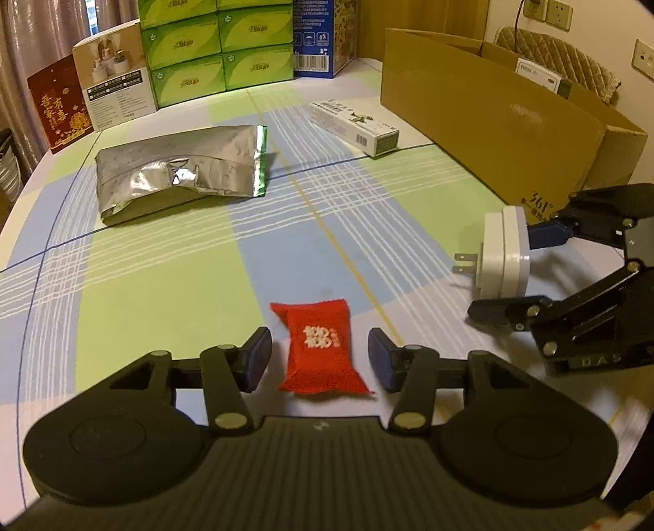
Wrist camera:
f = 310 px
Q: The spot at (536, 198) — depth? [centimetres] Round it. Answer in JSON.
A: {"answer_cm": 22}
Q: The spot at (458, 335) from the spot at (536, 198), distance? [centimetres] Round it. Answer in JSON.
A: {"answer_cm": 16}
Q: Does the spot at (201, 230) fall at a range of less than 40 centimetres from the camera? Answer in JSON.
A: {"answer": true}
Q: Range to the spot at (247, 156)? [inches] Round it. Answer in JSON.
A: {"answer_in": 11}
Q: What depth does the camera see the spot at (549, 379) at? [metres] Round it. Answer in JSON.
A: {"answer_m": 0.15}
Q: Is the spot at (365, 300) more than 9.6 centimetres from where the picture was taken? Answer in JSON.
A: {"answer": true}
